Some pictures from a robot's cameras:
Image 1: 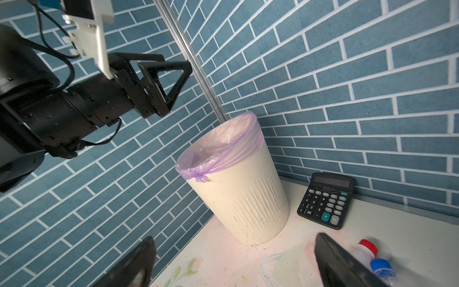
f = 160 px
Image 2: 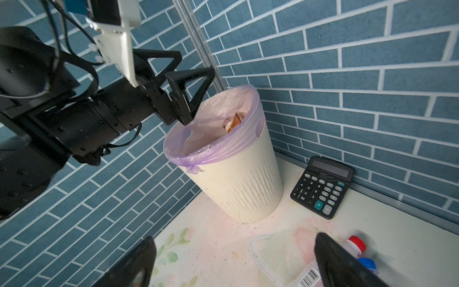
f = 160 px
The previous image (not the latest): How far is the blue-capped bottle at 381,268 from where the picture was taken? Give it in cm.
28.6
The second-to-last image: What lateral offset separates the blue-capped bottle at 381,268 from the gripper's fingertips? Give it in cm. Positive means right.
+26.4
